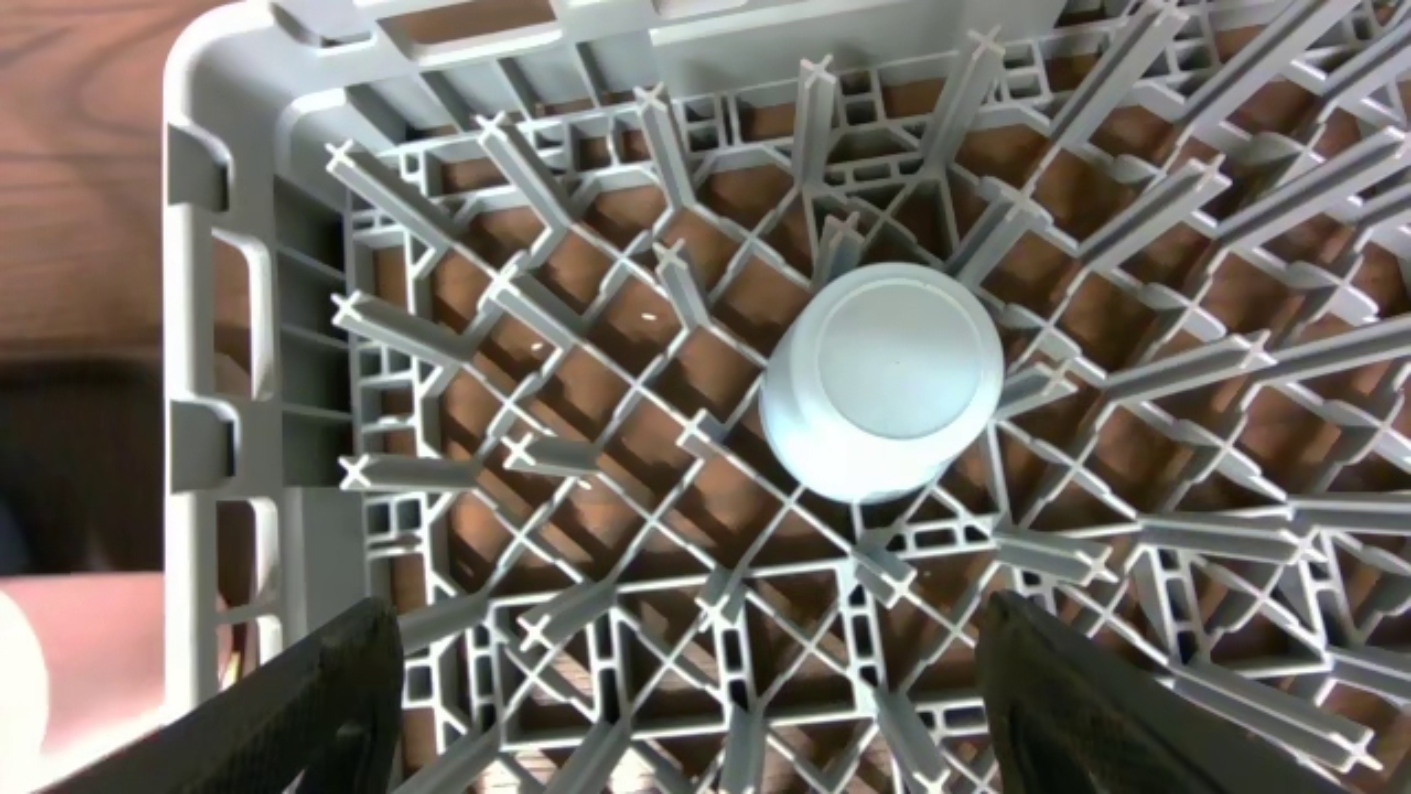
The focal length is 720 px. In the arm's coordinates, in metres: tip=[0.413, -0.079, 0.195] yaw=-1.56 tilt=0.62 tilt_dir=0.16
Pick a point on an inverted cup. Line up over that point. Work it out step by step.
Inverted cup: at (885, 380)
Where the gripper would land: (751, 569)
Error right in the image ~ 0.040 m
Error up in the image ~ 0.055 m
Image right, in the arm's axes = (cos(yaw), sin(yaw)) = (cos(-1.56), sin(-1.56)) = (0.011, -1.000)
Image up, in the arm's axes = (-sin(yaw), cos(yaw)) = (1.000, 0.011)
Move = error right * image right + error up * image up = 0.040 * (0.011, -1.000) + 0.055 * (1.000, 0.011) = (0.055, -0.039) m
Target = tip + move = (0.413, -0.079) + (0.055, -0.039) = (0.468, -0.118) m
Distance to move = sqrt(0.055**2 + (-0.039)**2) = 0.067 m
Lined up already (within 0.02 m)? 0.067 >= 0.02, so no
